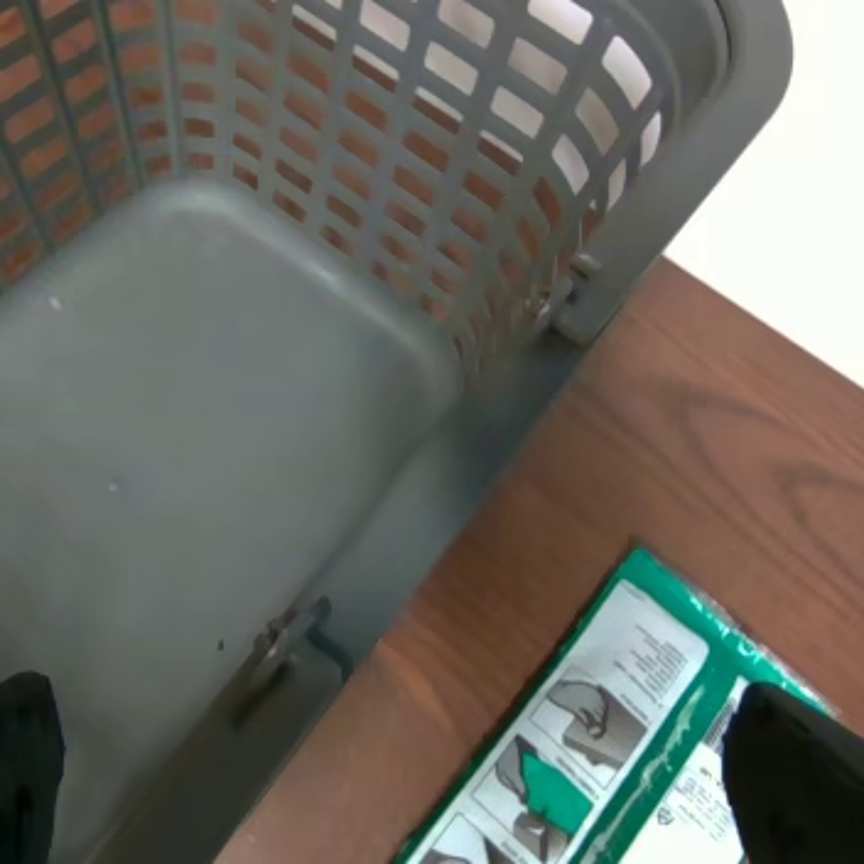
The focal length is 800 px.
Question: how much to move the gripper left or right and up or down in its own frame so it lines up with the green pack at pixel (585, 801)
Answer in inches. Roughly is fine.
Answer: Right by 4 in, then down by 10 in

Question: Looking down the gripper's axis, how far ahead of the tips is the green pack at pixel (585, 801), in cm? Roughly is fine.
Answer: 20 cm

